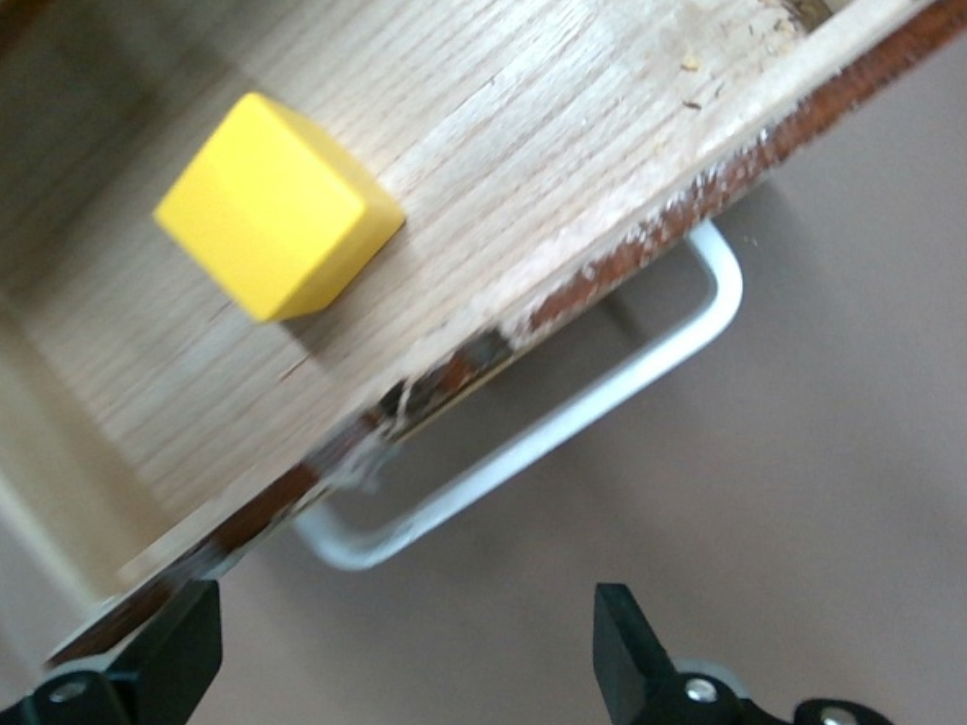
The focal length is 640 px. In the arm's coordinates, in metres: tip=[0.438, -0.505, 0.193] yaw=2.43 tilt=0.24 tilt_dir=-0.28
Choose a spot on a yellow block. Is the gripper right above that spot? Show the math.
Yellow block: pixel (272, 209)
Where the gripper would land: (450, 514)
Error right in the image: about -0.046 m
Error up in the image: about 0.101 m
Image right, in the arm's axes = (cos(yaw), sin(yaw)) = (cos(2.43), sin(2.43)) = (-0.757, 0.653)
Image up, in the arm's axes = (-sin(yaw), cos(yaw)) = (-0.653, -0.757)
Move = error right * image right + error up * image up = -0.046 * (-0.757, 0.653) + 0.101 * (-0.653, -0.757) = (-0.031, -0.106) m
Target = tip + move = (0.438, -0.505) + (-0.031, -0.106) = (0.407, -0.611) m
Length of the move = sqrt((-0.031)^2 + (-0.106)^2) = 0.110 m
Lined up (within 0.02 m)? 0.110 >= 0.02, so no
